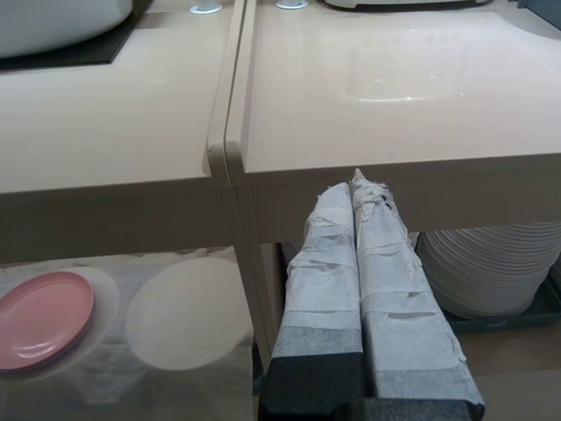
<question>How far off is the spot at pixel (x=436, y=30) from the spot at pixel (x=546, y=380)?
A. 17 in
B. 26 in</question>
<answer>B. 26 in</answer>
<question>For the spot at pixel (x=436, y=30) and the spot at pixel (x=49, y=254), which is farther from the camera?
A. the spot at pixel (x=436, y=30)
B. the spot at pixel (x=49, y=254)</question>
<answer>A. the spot at pixel (x=436, y=30)</answer>
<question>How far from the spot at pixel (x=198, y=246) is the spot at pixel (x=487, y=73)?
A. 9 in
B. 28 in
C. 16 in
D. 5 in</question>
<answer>C. 16 in</answer>
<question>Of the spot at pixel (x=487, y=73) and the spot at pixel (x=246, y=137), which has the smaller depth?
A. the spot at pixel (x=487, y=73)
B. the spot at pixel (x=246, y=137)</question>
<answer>B. the spot at pixel (x=246, y=137)</answer>
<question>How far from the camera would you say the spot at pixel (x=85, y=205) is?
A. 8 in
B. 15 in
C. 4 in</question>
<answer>B. 15 in</answer>
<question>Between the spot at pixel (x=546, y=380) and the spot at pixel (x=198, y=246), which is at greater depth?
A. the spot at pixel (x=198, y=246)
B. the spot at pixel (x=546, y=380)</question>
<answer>B. the spot at pixel (x=546, y=380)</answer>
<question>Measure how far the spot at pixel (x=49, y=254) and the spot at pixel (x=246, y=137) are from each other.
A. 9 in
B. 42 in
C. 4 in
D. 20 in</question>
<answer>A. 9 in</answer>
